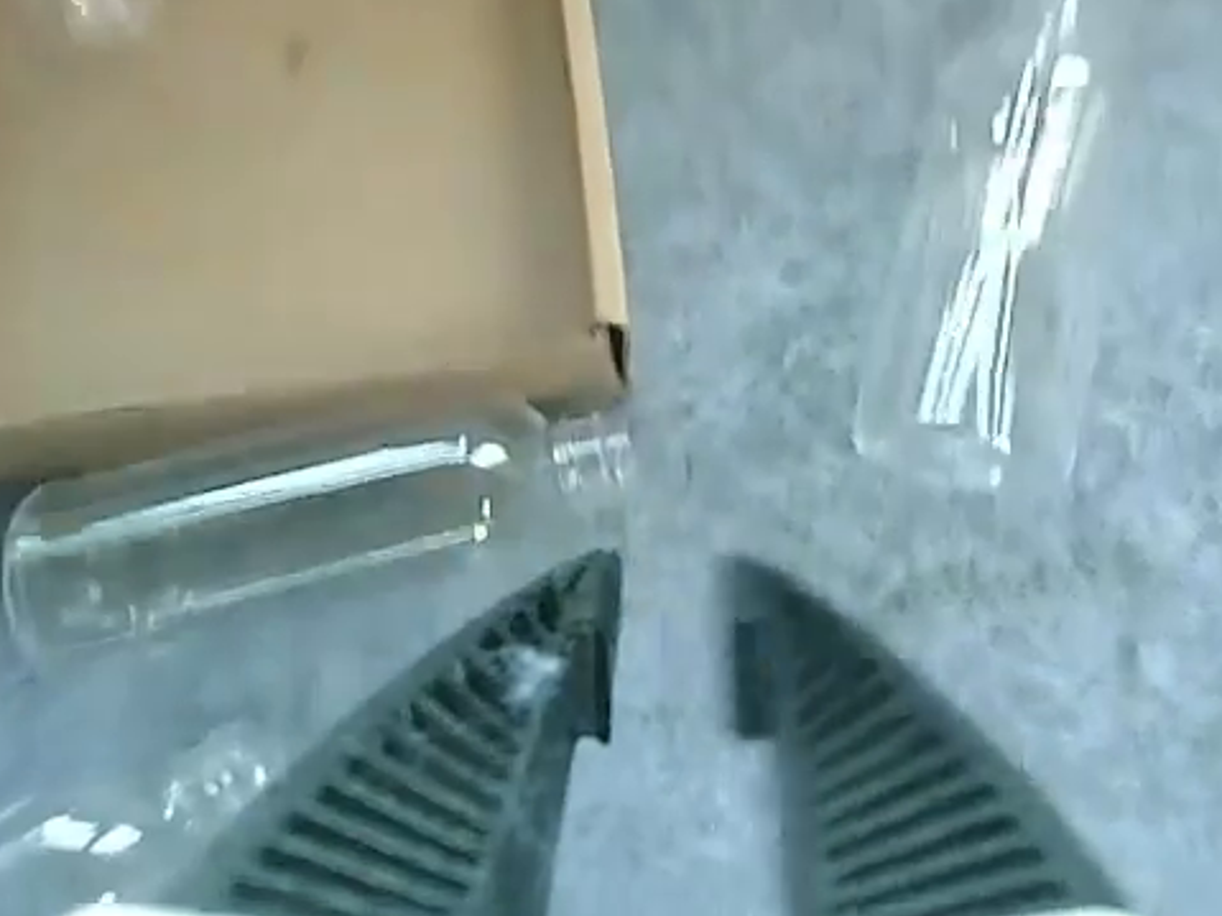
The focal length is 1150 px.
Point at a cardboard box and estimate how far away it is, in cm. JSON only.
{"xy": [327, 195], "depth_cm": 25.4}
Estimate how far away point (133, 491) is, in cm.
20.6
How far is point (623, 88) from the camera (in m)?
0.26
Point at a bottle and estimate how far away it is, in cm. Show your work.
Pixel: (123, 552)
Edges: (5, 581), (625, 444)
Size in pixels = √((625 - 5)² + (581 - 444)²) = 635 px
True size ≈ 10.9 cm
Distance = focal length · true size / size in pixels = 1150 · 10.9 / 635 = 19.7 cm
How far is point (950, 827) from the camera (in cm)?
8.7
